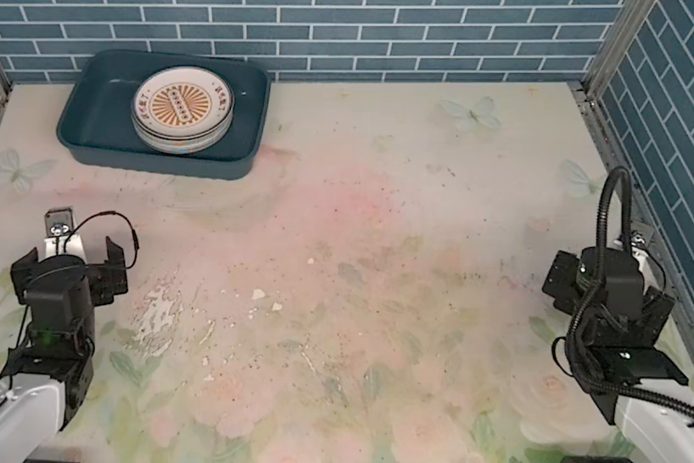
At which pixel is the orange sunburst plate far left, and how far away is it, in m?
(179, 109), 1.130 m
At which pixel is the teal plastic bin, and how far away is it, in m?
(98, 134), 1.163 m
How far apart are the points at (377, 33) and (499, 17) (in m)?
0.226
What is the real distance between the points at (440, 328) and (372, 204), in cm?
23.5
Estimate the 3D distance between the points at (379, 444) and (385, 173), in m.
0.455
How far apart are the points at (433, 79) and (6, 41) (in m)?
0.861
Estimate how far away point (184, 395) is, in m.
0.861
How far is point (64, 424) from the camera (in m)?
0.635
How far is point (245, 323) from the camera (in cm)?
92.7
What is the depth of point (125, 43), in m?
1.218
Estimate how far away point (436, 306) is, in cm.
94.5
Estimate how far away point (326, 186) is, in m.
1.099
